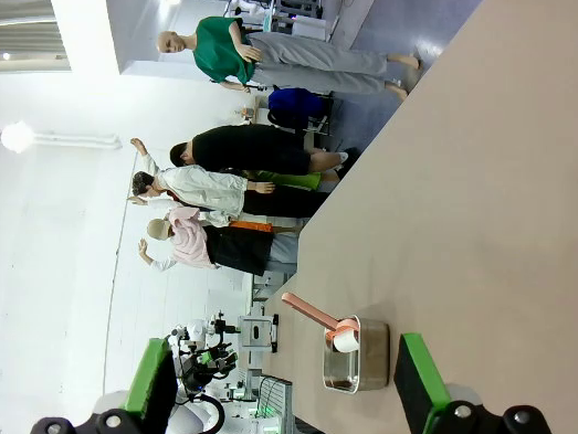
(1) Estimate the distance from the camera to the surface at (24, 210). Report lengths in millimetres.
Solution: 4393
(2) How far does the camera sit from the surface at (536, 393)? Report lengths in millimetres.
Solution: 291
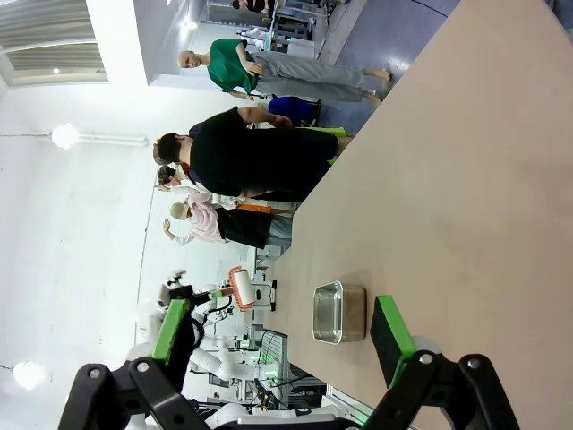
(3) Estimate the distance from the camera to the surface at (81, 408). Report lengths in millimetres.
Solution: 67
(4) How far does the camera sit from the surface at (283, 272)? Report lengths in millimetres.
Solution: 2433
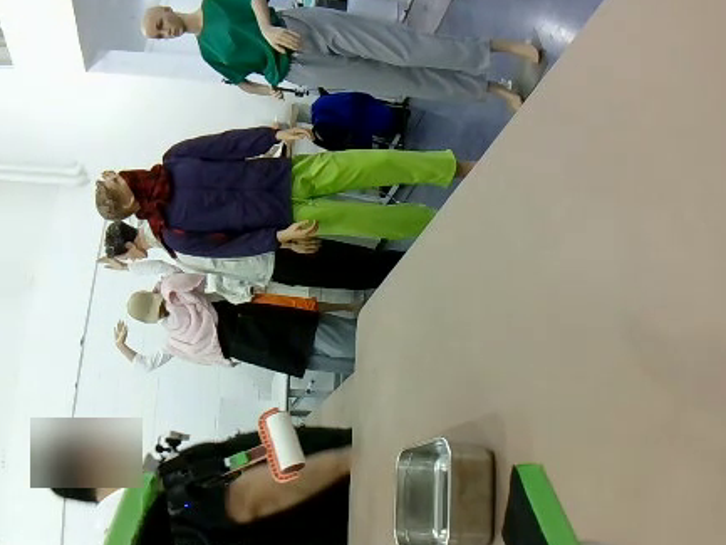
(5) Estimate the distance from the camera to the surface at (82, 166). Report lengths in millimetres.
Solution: 4852
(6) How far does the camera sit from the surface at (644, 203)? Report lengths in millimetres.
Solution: 435
